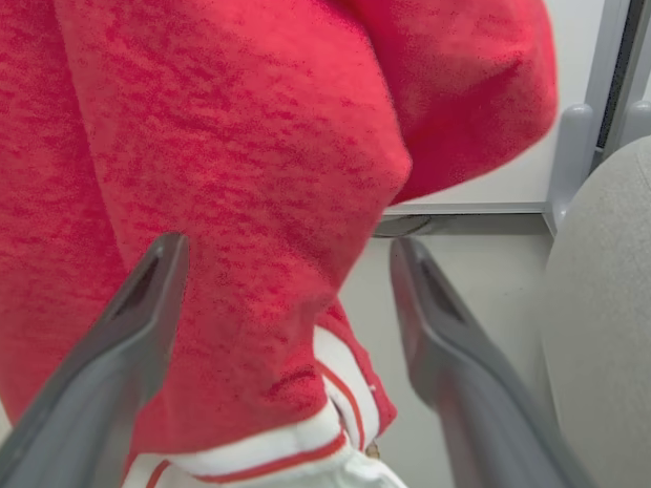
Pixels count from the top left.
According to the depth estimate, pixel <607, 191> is 0.44 m from the camera.
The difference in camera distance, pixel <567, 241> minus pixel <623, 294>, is 0.12 m.
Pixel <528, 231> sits 0.89 m from the camera.
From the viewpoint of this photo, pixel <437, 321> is 0.08 m away.
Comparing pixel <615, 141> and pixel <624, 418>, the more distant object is pixel <615, 141>.
